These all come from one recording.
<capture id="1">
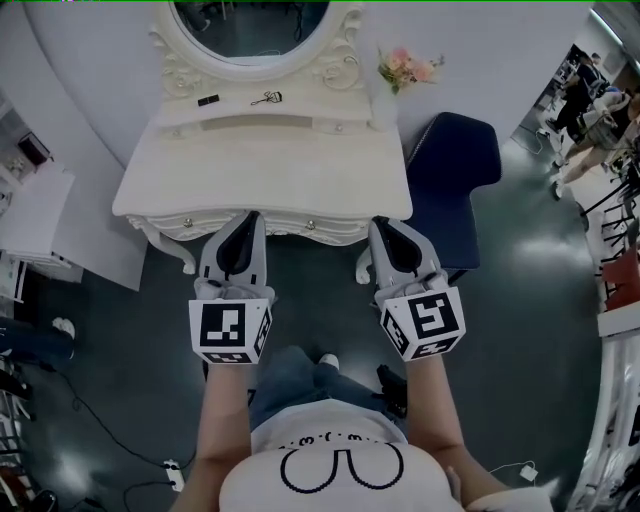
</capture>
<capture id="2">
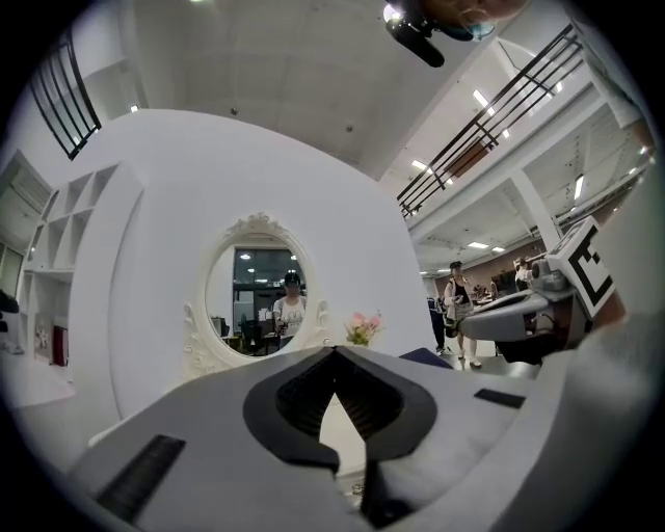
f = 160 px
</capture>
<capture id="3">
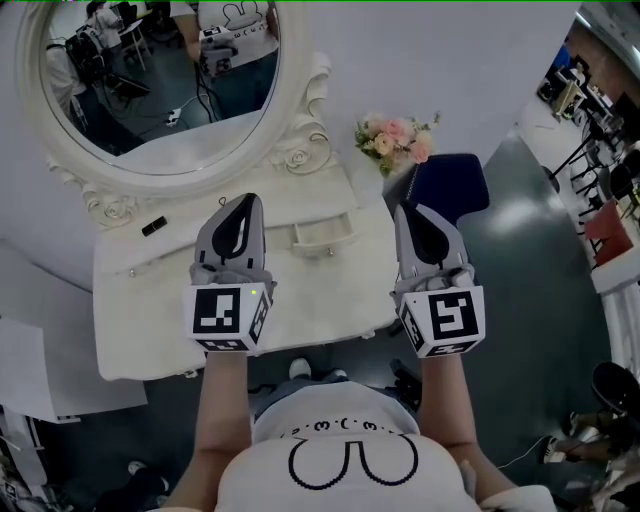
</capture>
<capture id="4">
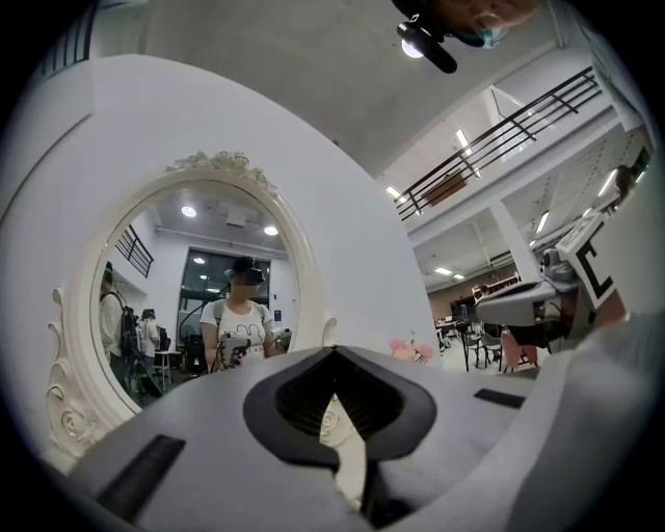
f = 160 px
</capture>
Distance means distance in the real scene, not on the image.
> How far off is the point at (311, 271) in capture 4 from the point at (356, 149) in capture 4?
About 16.1 ft.
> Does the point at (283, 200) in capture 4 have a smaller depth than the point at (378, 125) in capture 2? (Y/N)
Y.
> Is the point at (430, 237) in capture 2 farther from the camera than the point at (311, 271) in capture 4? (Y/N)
Y.
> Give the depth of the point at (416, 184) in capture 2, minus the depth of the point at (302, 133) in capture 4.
9.2 ft.
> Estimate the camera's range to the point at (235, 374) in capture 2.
About 0.2 ft.
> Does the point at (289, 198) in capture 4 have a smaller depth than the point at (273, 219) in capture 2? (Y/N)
Y.
